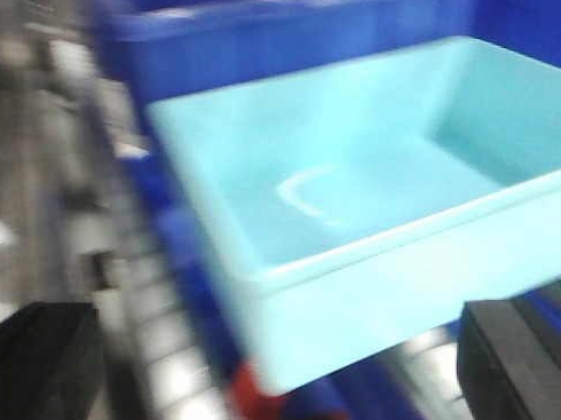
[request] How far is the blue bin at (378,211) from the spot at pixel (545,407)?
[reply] 41.8 cm.
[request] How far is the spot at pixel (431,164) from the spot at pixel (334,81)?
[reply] 12.5 cm.
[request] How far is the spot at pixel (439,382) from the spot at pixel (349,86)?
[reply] 26.7 cm.
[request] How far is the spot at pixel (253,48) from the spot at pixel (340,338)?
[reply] 26.5 cm.
